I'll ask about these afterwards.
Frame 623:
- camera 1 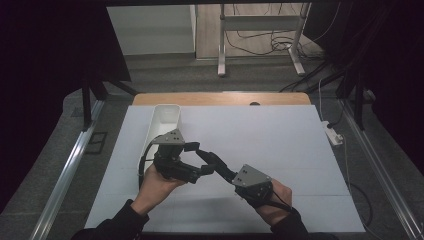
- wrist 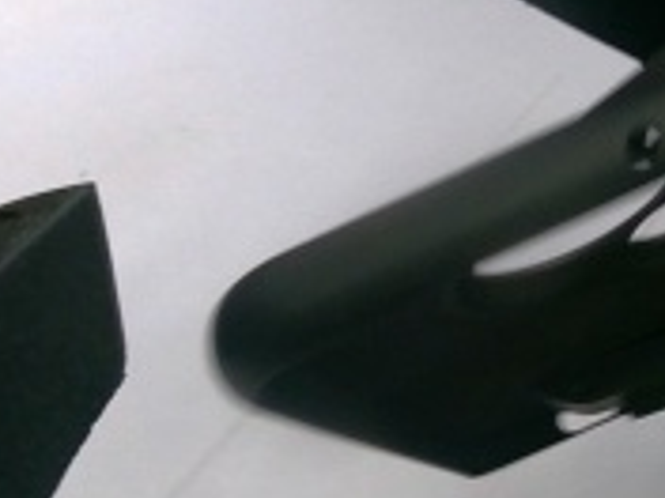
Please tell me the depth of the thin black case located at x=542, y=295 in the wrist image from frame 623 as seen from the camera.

About 5.8 inches

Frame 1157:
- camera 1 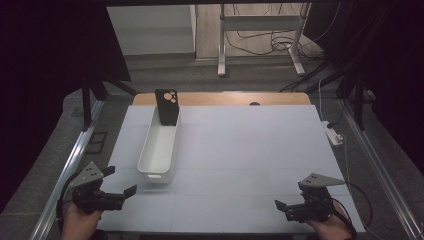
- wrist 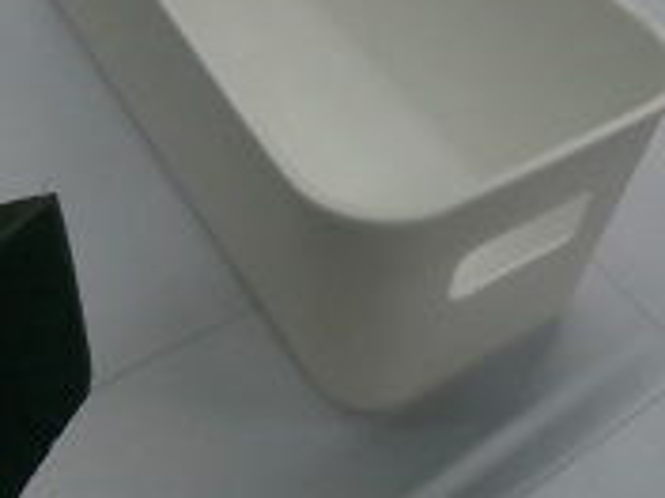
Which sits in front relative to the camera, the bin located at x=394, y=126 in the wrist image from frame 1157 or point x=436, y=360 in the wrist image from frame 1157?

Point x=436, y=360 in the wrist image from frame 1157

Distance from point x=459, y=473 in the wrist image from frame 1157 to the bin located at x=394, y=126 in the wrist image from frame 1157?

About 5.2 inches

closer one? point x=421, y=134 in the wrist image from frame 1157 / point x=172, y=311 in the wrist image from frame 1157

Point x=172, y=311 in the wrist image from frame 1157

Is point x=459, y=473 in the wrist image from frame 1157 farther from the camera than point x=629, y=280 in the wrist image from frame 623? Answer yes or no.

Yes

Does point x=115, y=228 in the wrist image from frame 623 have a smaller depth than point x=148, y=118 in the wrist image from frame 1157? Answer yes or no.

No

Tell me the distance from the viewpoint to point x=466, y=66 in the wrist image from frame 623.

About 19.2 inches

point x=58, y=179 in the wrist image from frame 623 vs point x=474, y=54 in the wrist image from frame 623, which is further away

Point x=474, y=54 in the wrist image from frame 623

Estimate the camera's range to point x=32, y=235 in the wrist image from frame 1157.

About 3.3 inches

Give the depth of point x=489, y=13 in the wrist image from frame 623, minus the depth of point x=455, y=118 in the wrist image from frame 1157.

10.0 inches

